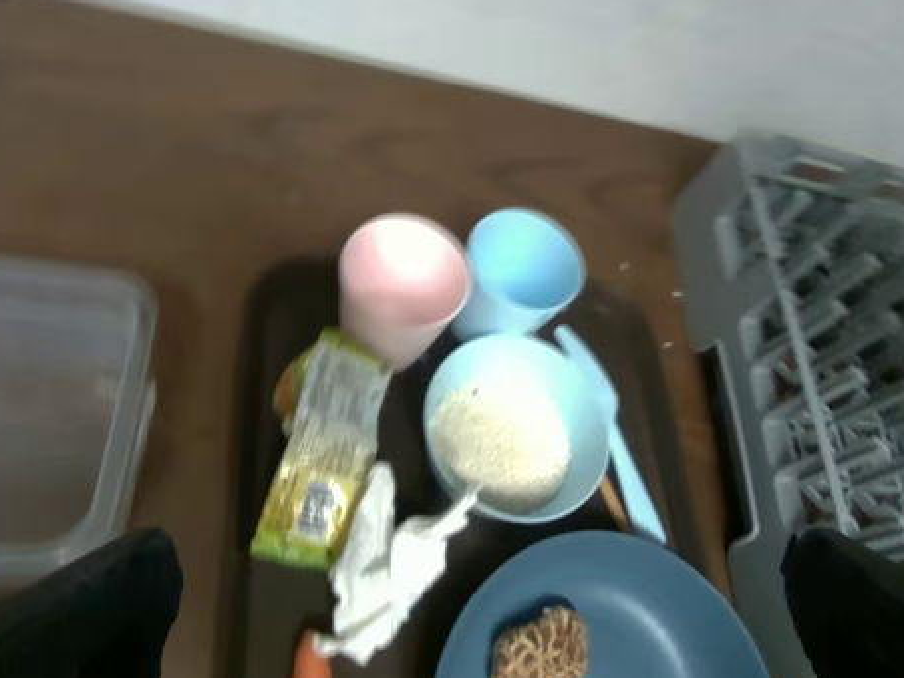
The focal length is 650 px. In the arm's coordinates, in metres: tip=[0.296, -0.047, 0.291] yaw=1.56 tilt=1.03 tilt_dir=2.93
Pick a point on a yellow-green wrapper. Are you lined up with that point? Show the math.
Yellow-green wrapper: pixel (320, 470)
Where the gripper would land if lowered straight down: (305, 667)
Offset right in the picture: about -0.007 m (measured parallel to the ground, though from here the point appears right of the landing spot)
Offset up in the picture: about 0.096 m
Picture right, in the arm's axes = (cos(yaw), sin(yaw)) = (cos(1.56), sin(1.56)) = (0.011, 1.000)
Picture up, in the arm's axes = (-sin(yaw), cos(yaw)) = (-1.000, 0.011)
Move = offset right * picture right + offset up * picture up = -0.007 * (0.011, 1.000) + 0.096 * (-1.000, 0.011) = (-0.096, -0.006) m
Goal = tip + move = (0.296, -0.047) + (-0.096, -0.006) = (0.200, -0.053) m
Length of the move = sqrt((-0.096)^2 + (-0.006)^2) = 0.096 m
Lined up (within 0.02 m)? 0.096 >= 0.02, so no
